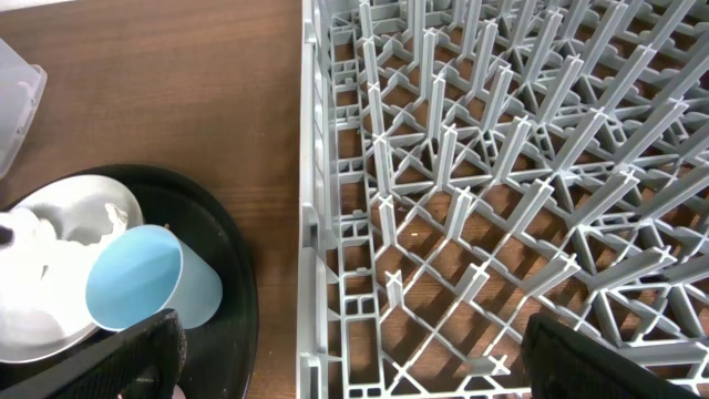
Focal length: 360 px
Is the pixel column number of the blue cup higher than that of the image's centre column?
no
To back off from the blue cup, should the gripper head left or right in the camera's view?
right
